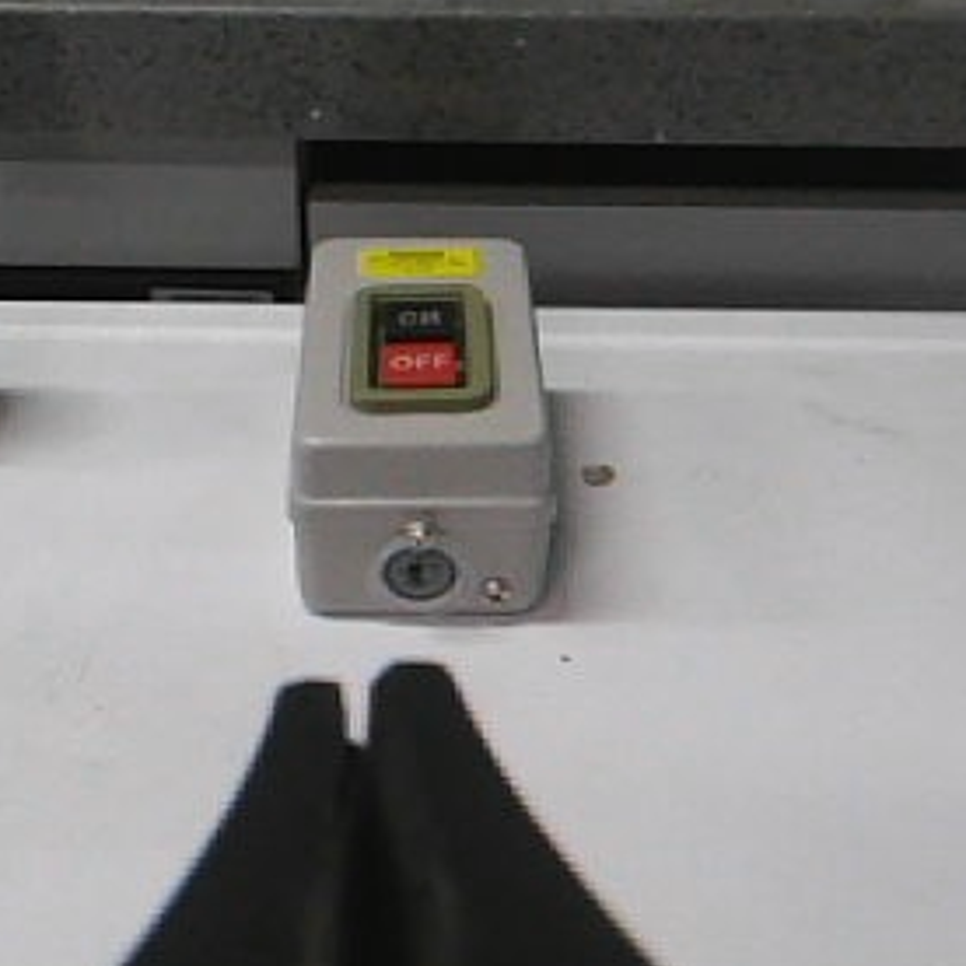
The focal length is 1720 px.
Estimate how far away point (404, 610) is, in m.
0.39
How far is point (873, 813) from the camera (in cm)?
34.0
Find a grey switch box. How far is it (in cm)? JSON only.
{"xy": [425, 425], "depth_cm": 37.6}
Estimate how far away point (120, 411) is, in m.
0.47
